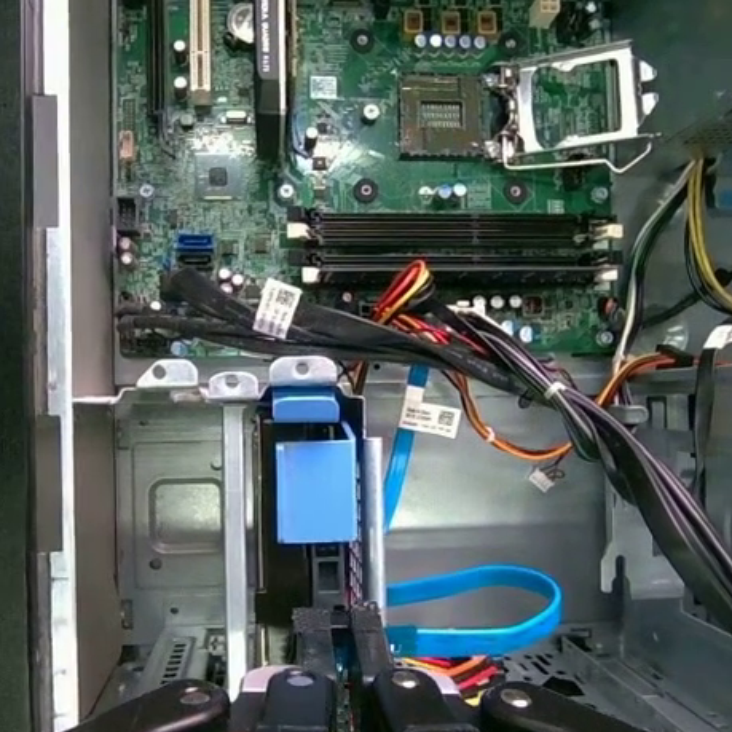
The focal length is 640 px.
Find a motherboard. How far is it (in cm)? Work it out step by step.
Pixel: (305, 142)
Edge pixels: (115, 177), (608, 177)
Size in the image = 608 - 115 = 493 px
Actual size ~ 24.2 cm
Depth = focal length * actual size / size in the image = 640 * 24.2 / 493 = 31.4 cm
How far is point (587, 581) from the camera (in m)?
0.326
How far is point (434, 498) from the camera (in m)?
0.322
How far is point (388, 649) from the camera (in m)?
0.131
